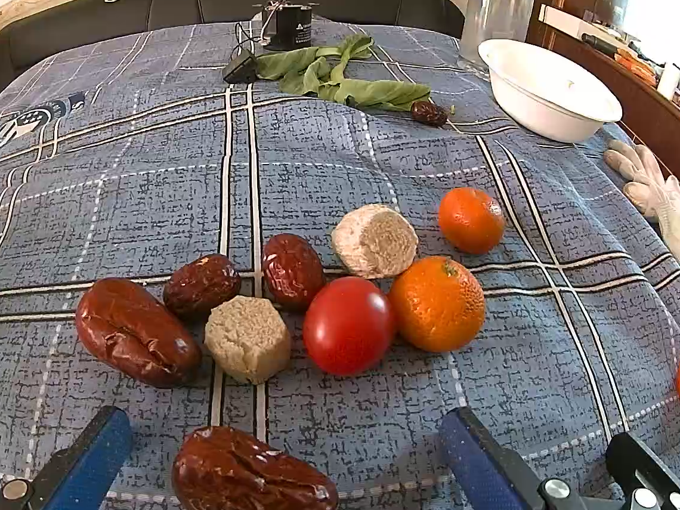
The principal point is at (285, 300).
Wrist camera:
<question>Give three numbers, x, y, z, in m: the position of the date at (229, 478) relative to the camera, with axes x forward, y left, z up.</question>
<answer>0.081, 0.014, -0.043</answer>
